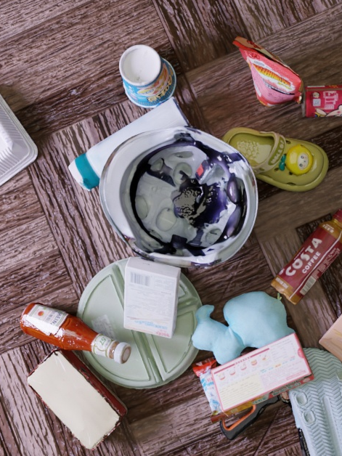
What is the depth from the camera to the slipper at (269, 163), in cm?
113.5
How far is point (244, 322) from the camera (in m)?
1.10
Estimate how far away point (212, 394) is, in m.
1.12
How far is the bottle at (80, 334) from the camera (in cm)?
112.6
